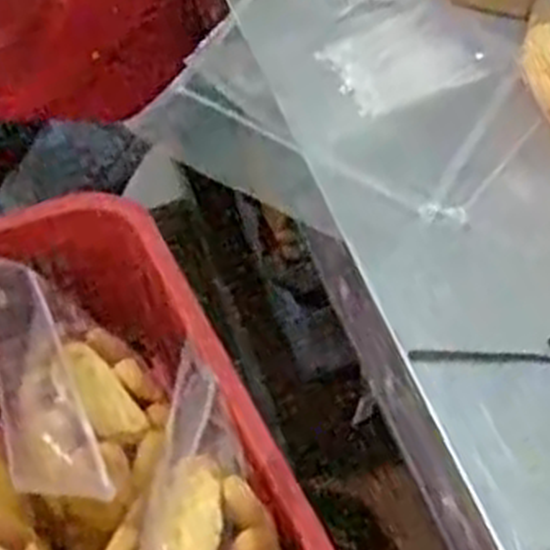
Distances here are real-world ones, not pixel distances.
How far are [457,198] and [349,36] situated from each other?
0.592 feet

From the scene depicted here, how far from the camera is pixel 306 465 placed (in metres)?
0.669

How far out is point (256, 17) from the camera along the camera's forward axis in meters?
0.761

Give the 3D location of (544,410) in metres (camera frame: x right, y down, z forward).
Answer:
(0.148, 0.074, 0.555)

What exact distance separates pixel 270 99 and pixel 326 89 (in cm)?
4.4

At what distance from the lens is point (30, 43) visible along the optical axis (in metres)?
1.059

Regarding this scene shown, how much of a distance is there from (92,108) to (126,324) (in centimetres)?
36.5

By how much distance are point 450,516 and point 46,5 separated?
27.38 inches

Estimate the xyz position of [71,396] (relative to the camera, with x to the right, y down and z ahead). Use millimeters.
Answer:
(-129, 78, 682)

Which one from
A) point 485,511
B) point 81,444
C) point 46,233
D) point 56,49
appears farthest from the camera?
point 56,49

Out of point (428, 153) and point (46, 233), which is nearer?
point (428, 153)

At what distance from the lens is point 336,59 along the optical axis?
75.7 cm

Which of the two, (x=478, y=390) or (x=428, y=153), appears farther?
(x=428, y=153)

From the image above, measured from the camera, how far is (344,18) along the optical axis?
795mm

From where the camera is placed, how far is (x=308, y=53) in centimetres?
75.2

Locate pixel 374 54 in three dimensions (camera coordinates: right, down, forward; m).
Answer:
(0.075, -0.167, 0.771)

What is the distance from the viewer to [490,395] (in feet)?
1.848

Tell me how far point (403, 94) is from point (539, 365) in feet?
0.852

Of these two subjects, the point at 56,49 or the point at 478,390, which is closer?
the point at 478,390

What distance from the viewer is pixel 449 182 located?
2.227 feet

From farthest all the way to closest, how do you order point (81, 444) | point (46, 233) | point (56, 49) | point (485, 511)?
point (56, 49)
point (46, 233)
point (81, 444)
point (485, 511)

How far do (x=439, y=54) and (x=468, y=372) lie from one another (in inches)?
12.13

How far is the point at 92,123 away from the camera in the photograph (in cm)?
110.3
